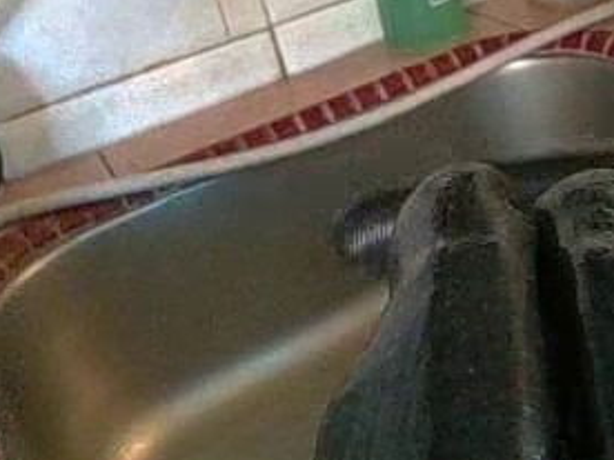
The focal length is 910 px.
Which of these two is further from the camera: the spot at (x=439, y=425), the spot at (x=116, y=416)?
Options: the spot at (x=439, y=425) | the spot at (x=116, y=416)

the spot at (x=116, y=416)

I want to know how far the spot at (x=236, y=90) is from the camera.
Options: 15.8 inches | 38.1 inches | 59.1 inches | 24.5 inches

24.5 inches

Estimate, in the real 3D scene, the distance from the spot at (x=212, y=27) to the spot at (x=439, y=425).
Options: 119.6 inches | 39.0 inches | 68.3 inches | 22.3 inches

22.3 inches

